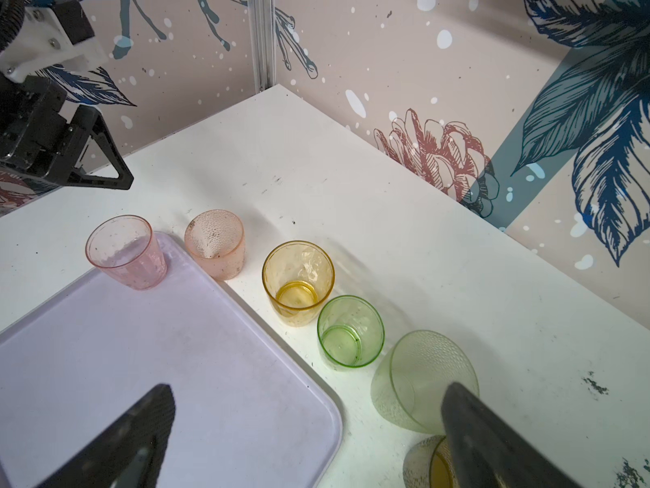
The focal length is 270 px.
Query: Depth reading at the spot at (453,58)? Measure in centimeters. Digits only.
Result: 43.0
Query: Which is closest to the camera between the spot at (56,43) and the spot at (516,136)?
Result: spot at (56,43)
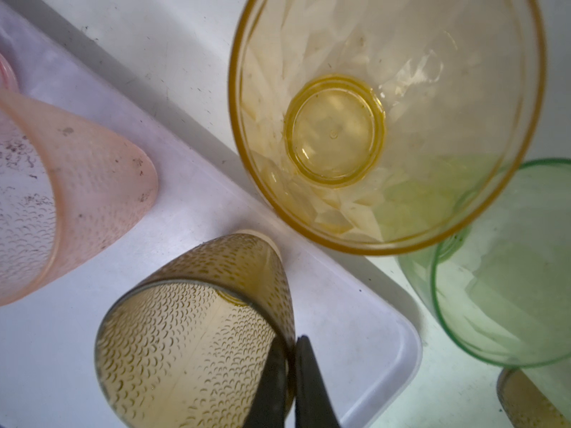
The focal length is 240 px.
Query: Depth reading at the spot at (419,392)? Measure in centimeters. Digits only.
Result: 18.3
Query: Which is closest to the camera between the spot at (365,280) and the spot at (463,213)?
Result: spot at (463,213)
